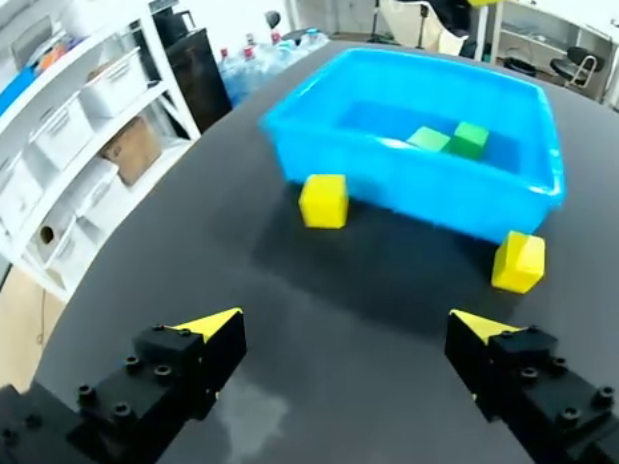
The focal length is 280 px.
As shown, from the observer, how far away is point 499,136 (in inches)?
9.58

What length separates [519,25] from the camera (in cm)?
145.3

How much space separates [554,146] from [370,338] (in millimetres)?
192

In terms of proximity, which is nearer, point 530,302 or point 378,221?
point 530,302

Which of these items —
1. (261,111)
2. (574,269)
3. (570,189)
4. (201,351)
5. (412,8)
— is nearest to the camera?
(201,351)

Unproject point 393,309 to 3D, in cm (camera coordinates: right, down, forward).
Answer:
(5.6, 5.4, 18.1)

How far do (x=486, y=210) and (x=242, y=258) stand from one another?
191 mm

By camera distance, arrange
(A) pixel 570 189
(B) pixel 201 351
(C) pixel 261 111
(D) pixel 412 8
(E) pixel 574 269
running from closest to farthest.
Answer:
(B) pixel 201 351 < (E) pixel 574 269 < (A) pixel 570 189 < (C) pixel 261 111 < (D) pixel 412 8

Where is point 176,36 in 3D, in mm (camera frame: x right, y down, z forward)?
(-810, -1082, 1183)

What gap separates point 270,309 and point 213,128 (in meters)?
0.280

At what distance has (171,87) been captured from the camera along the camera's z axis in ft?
3.742

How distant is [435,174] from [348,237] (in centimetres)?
8.6

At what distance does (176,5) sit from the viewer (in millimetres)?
1143

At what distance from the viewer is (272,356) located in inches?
7.05

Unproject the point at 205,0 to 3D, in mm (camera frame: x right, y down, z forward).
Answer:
(-752, -1481, 1278)

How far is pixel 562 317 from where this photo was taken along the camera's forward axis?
0.453 ft

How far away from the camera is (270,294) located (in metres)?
0.207

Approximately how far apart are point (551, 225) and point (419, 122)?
180mm

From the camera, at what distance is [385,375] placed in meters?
0.157

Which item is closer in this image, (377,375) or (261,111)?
(377,375)

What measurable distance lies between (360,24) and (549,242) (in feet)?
9.536

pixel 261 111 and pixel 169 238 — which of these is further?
pixel 261 111

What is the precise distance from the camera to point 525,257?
14.4 cm
